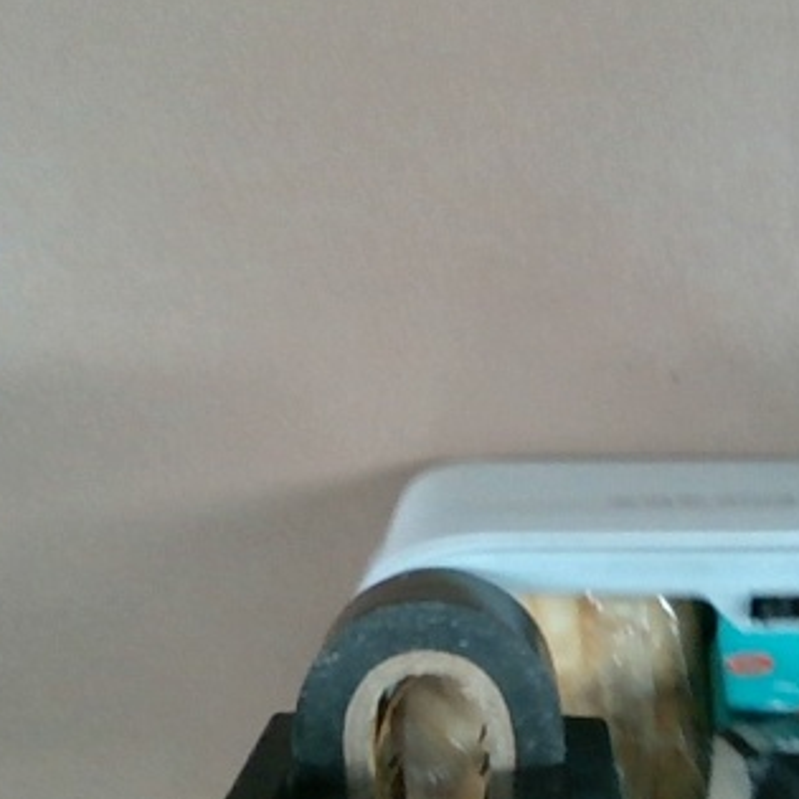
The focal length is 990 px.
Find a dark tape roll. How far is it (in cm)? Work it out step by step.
Position in the image: (447, 627)
Opposite edges: (306, 797), (564, 776)
Size in pixels = √((564 − 306)² + (797 − 776)²) = 259 px
True size ≈ 3.6 cm
Distance from the camera = focal length × true size ÷ size in pixels = 990 × 3.6 ÷ 259 = 13.8 cm
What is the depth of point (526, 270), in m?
0.267
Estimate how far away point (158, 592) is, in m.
0.276
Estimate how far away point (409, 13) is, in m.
0.257
